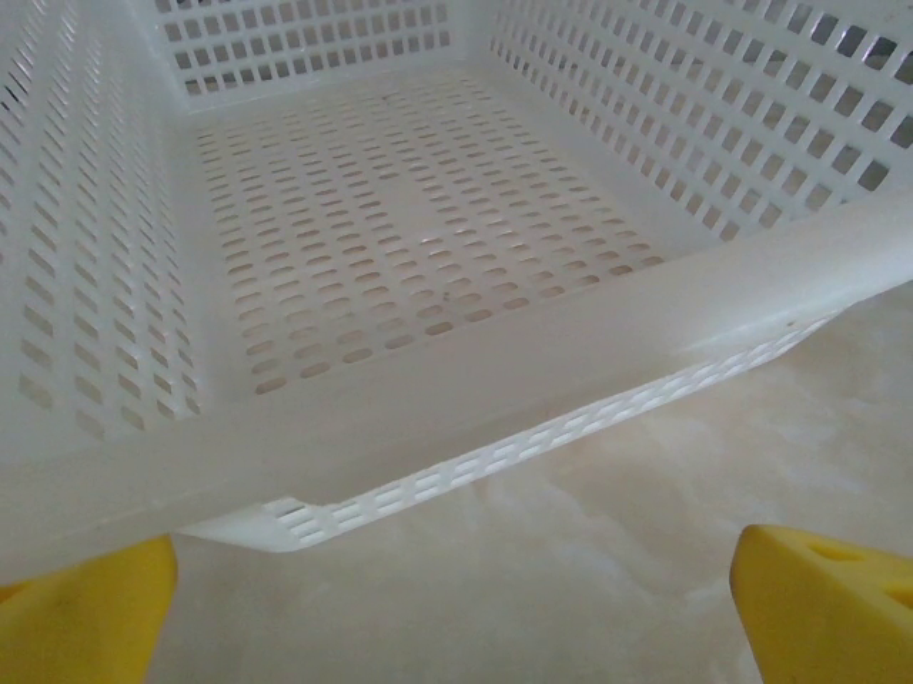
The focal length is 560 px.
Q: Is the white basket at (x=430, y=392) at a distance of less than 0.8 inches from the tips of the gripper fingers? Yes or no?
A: no
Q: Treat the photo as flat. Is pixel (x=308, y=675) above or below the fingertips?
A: below
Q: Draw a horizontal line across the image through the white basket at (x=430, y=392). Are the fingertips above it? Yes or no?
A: no
